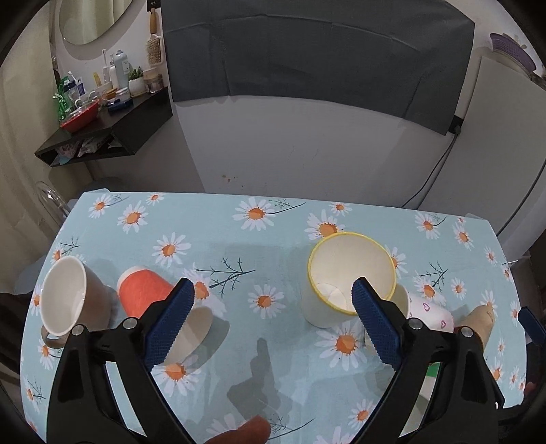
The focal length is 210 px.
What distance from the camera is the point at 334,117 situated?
685 mm

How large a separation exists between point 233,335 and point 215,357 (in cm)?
3.2

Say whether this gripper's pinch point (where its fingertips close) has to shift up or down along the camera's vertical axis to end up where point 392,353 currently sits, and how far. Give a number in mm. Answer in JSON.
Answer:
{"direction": "down", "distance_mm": 16}

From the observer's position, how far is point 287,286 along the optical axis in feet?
0.762

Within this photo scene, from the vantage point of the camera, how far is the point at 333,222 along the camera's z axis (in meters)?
0.297

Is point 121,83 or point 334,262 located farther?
point 121,83

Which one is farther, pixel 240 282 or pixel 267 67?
pixel 267 67

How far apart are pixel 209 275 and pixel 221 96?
67.7 centimetres

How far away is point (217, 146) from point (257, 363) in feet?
2.711

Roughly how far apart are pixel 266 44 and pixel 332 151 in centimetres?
49.1

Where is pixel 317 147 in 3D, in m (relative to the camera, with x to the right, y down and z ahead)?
(0.182, -0.299, 0.795)

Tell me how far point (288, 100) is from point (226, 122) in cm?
25.6

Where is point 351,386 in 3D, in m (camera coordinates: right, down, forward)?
(0.082, 0.169, 0.156)

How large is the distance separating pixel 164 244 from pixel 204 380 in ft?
0.597

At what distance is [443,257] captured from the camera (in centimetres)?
25.9

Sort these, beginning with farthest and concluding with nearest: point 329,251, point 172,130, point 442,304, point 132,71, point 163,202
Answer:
point 172,130
point 132,71
point 163,202
point 442,304
point 329,251

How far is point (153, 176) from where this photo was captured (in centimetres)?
96.6

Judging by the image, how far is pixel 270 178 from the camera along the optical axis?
0.935 metres

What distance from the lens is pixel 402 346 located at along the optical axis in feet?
0.191

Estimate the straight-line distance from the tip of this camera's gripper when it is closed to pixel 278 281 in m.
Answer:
0.111

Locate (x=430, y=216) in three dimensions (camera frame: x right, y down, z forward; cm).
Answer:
(29.9, -1.1, 31.6)

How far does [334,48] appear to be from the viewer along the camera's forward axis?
480 millimetres

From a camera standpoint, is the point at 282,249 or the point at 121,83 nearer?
the point at 282,249

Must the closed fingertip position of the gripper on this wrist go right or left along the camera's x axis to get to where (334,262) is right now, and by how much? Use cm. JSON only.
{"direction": "right", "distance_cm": 5.9}

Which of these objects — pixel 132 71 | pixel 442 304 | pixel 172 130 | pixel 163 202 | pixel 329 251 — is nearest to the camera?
pixel 329 251

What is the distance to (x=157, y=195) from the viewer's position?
32.0 cm

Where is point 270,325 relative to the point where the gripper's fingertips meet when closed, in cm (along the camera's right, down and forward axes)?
(-0.2, 7.4, 7.2)
